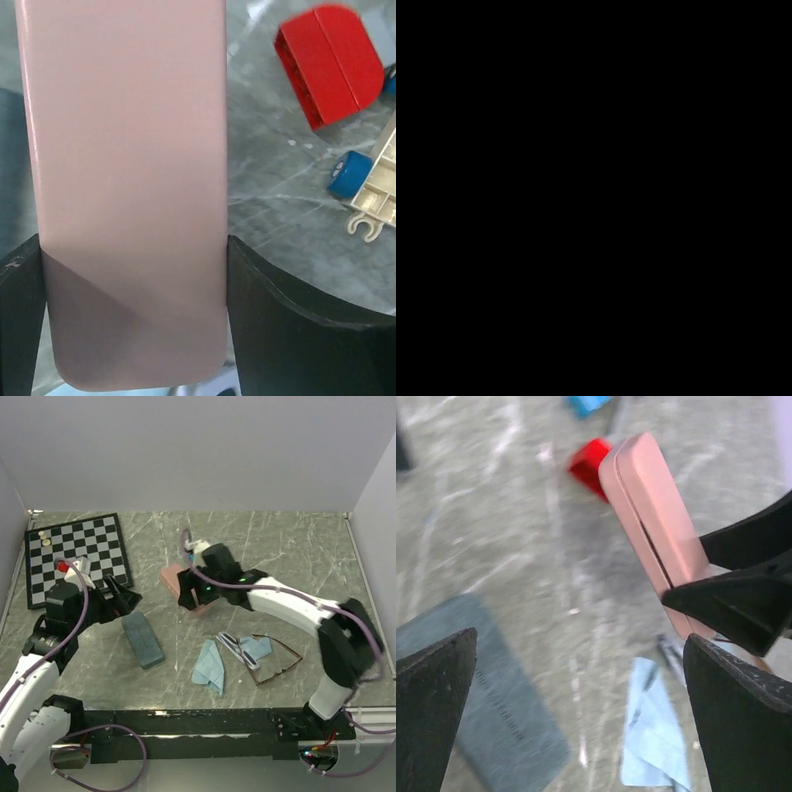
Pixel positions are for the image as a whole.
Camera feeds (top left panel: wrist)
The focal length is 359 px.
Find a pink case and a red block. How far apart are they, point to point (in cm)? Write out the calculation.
Pink case: at (125, 157), depth ≈ 11.9 cm
Red block: at (332, 62), depth ≈ 19.6 cm
Gap in the image plane ≈ 12.4 cm
Depth gap = 19.6 - 11.9 = 7.7 cm
Total distance = sqrt(gap in the image plane^2 + depth gap^2) = sqrt(12.4^2 + 7.7^2) = 14.6 cm
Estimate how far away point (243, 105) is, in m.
0.240
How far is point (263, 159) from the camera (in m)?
0.239
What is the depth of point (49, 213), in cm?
12.2
